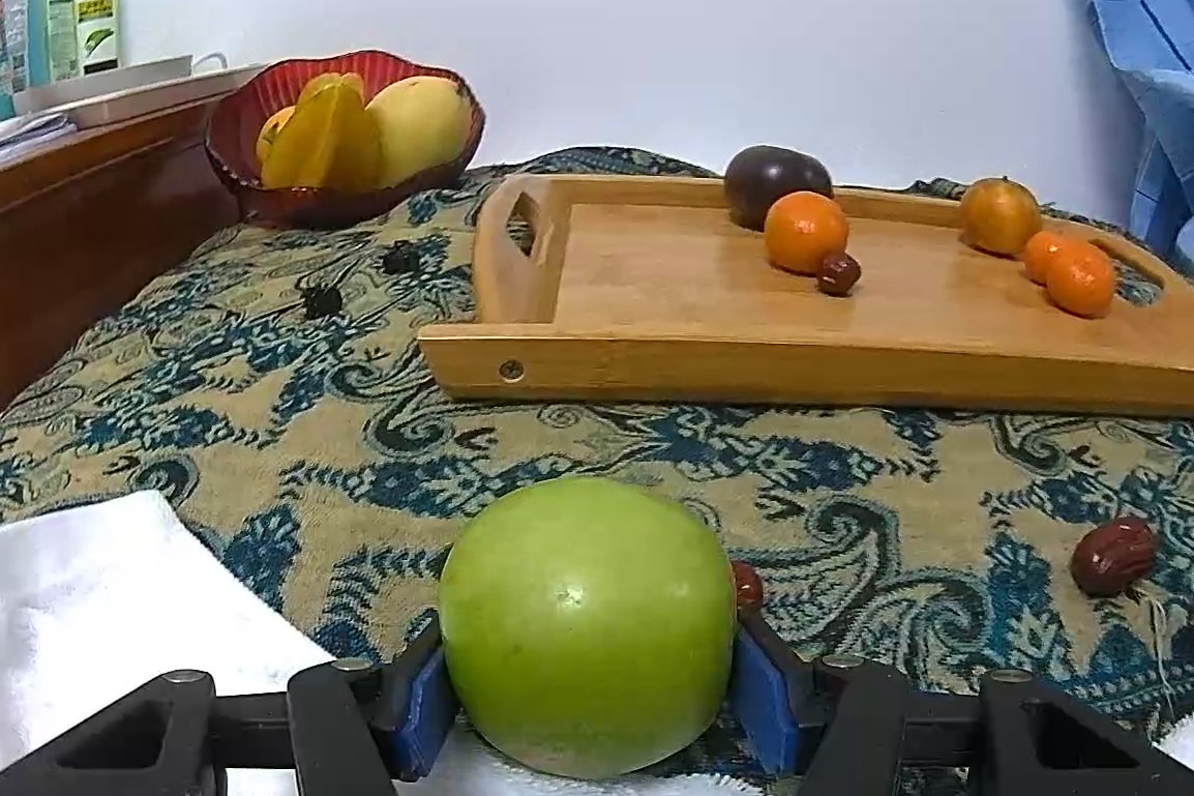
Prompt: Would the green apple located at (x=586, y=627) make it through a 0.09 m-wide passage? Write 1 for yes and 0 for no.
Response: 1

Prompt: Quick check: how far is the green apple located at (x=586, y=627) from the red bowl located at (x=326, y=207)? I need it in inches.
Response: 18.2

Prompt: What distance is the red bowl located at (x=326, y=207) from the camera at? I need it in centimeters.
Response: 49.4

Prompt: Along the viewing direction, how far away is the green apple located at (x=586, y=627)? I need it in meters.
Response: 0.115

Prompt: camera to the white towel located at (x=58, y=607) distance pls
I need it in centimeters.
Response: 16.5

